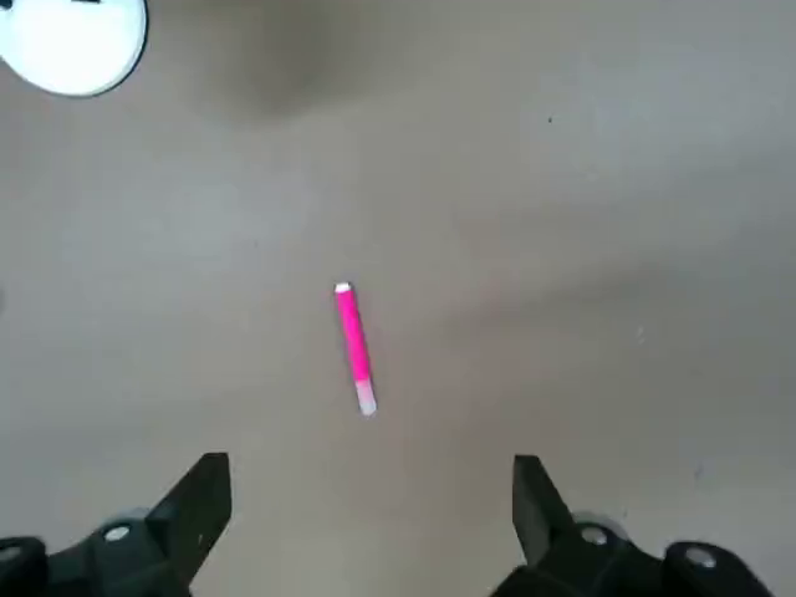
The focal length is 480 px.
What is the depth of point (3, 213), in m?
0.462
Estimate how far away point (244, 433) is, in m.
0.500
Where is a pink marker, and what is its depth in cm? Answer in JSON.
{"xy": [346, 299], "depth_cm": 46.3}
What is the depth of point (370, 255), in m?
0.466
